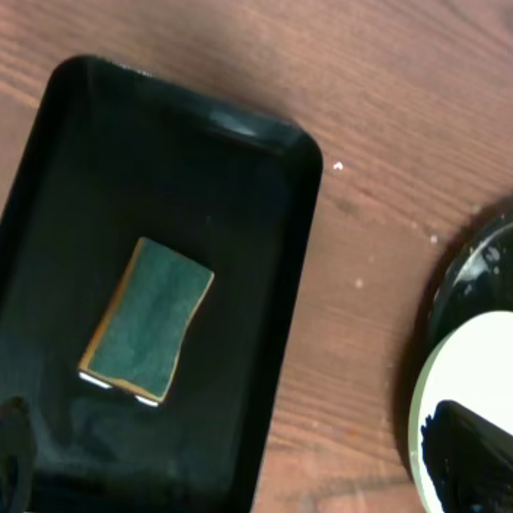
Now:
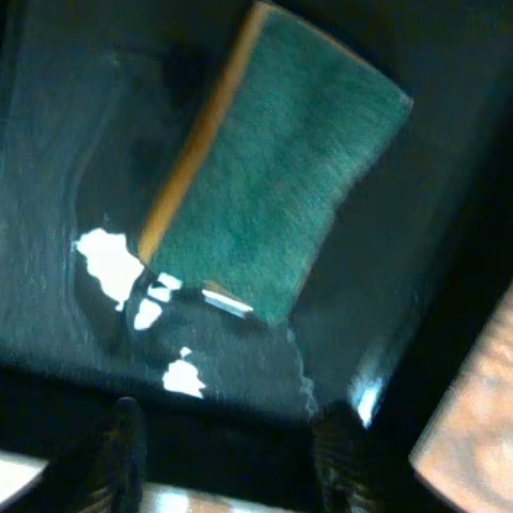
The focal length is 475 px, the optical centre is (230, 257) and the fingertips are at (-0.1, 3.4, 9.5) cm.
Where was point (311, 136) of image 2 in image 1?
[169, 294]
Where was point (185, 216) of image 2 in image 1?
[108, 338]
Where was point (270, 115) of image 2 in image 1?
[148, 286]
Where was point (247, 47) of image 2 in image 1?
[134, 257]
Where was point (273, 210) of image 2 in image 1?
[153, 332]
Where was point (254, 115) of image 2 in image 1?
[140, 286]
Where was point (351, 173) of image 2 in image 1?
[190, 309]
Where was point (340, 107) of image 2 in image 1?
[181, 279]
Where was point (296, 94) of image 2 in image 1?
[160, 275]
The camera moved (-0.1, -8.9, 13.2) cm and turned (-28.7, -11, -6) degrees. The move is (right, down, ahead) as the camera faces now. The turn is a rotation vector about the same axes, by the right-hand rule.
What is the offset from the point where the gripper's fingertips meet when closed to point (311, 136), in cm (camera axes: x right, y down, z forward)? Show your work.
Match in image 1: (169, 294)
Lens distortion: small
Corrected for the turn = (169, 294) rotated by (28.7, 11, 6) degrees = (271, 41)
Shift in y = 41 - 136 = -95 px
Pixels from centre = 41 - 257 = -216 px
Depth = (focal length × move down - pixels from centre × move ahead) / shift = (475 × (-8.9) - (-216) × 13.2) / (-95) = (-4227.5 - (-2851.2)) / (-95) = -1376.3 / (-95) = 14.5 cm
Right of the camera = (x - centre x) × depth / focal length = (311 - 230) × 14.5 / 475 = 2.5 cm
Down from the camera = (y - centre y) × depth / focal length = (136 - 257) × 14.5 / 475 = -3.7 cm
Offset = (right, down, depth) - fingertips = (2.5, -3.7, 14.5) - (-0.1, 3.4, 9.5) = (2.6, -7.1, 5.0) cm
Between the fingers? no
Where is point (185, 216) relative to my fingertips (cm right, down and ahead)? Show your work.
Match in image 1: (108, 338)
Lens distortion: small
Corrected for the turn = (108, 338) rotated by (28.7, 11, 6) degrees = (205, 85)
Shift in y = 85 - 216 = -131 px
Pixels from centre = 85 - 257 = -172 px
Depth = (focal length × move down - pixels from centre × move ahead) / shift = (475 × (-8.9) - (-172) × 13.2) / (-131) = (-4227.5 - (-2270.4)) / (-131) = -1957.1 / (-131) = 14.9 cm
Right of the camera = (x - centre x) × depth / focal length = (185 - 230) × 14.9 / 475 = -1.4 cm
Down from the camera = (y - centre y) × depth / focal length = (216 - 257) × 14.9 / 475 = -1.3 cm
Offset = (right, down, depth) - fingertips = (-1.4, -1.3, 14.9) - (-0.1, 3.4, 9.5) = (-1.3, -4.7, 5.4) cm
Between the fingers? no
